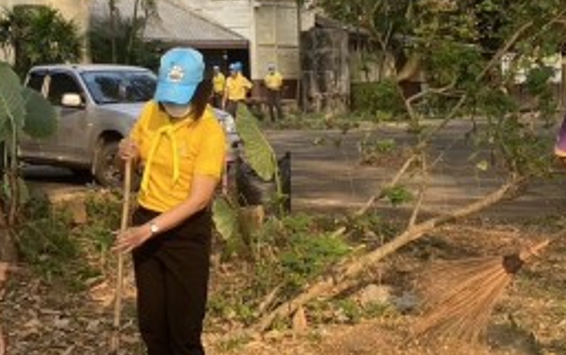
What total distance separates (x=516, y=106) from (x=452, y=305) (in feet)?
7.69

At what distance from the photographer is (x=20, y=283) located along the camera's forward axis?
9.07 meters

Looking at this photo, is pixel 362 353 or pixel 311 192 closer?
pixel 362 353

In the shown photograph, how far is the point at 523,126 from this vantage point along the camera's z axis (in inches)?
333

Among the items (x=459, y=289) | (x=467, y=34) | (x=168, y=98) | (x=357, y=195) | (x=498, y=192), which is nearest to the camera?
(x=168, y=98)

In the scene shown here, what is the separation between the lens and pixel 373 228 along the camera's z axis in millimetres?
9967

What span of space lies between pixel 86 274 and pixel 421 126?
9.70ft

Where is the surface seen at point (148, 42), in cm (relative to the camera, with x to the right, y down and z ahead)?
(-419, -418, 3595)

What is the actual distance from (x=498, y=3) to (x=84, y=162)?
8399mm

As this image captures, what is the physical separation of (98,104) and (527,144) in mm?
9265

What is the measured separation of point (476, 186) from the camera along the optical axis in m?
16.4

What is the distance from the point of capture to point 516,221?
12609mm

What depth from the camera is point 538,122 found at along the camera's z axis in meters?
8.82

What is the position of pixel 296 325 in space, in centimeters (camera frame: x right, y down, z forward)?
(9, 96, 750)

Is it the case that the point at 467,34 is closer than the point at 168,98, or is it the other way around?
the point at 168,98

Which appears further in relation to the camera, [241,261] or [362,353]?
[241,261]

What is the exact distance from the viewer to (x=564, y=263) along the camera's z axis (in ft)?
32.8

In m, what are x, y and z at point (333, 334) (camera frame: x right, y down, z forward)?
(0.32, 0.99, 7.31)

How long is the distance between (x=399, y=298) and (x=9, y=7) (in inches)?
1002

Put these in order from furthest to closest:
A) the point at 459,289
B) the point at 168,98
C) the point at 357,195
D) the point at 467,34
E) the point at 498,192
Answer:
the point at 357,195
the point at 467,34
the point at 498,192
the point at 459,289
the point at 168,98

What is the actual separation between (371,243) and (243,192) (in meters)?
1.74

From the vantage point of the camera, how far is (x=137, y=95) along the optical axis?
17.0 m

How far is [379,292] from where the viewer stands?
8.35m
